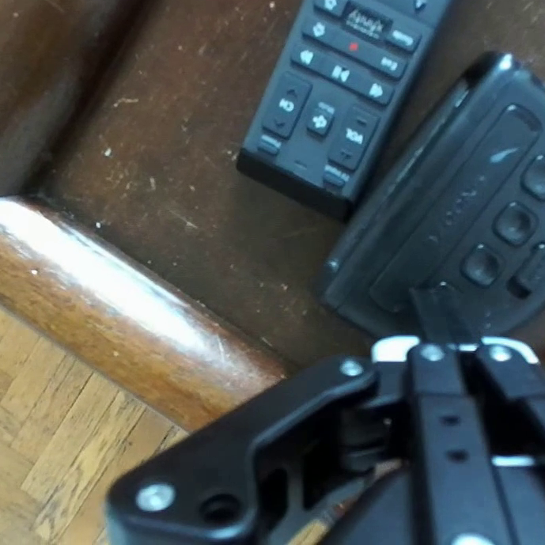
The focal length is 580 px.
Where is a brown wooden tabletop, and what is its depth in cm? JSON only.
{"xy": [170, 236], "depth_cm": 22.1}
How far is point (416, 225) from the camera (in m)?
0.171
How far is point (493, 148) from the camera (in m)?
0.167
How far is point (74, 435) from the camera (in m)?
0.995
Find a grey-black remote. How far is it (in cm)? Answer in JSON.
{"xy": [335, 86], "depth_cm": 19.1}
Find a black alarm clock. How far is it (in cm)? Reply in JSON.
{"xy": [537, 236], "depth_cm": 17.0}
